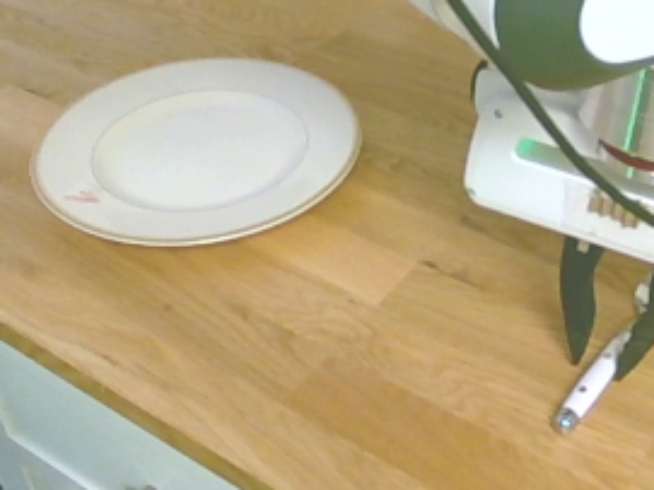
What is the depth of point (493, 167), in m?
0.52
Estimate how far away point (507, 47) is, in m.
0.35
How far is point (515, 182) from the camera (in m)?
0.52
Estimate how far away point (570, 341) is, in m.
0.57
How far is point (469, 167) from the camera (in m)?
0.53
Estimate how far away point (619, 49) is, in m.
0.35
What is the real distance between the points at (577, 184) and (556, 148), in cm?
2.2
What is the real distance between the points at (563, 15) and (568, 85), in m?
0.04
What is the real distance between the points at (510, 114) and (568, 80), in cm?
13.9
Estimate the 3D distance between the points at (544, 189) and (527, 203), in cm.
1.5
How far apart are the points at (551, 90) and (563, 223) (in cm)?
15.9
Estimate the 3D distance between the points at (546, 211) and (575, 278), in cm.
4.9
